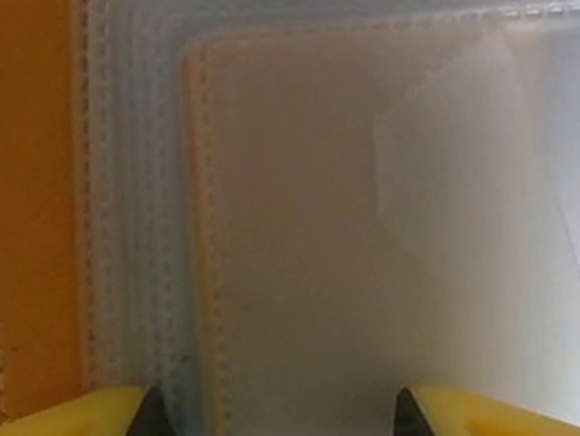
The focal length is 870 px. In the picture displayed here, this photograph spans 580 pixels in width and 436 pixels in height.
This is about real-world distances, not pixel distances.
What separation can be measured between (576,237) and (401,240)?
22 mm

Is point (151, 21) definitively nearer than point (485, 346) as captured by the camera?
Yes

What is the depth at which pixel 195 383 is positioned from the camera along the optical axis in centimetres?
9.5

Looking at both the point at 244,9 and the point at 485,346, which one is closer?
the point at 244,9

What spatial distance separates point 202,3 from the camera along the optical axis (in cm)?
7.9

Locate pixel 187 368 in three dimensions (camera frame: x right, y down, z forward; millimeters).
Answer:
(-11, 16, 94)

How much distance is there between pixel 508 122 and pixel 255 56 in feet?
0.095

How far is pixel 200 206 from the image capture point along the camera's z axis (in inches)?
3.41

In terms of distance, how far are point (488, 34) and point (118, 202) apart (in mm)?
41

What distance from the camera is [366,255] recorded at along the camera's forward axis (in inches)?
3.66

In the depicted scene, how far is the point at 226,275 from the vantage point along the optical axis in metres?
0.090

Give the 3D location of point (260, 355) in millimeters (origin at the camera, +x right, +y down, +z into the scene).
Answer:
(-3, 14, 95)

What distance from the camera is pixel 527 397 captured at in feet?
0.353

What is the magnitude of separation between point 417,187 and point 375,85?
0.012 meters

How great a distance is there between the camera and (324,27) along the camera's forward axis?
8.2cm

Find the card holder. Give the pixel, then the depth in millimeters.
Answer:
(481, 198), 94 millimeters

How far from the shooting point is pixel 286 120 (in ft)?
0.278
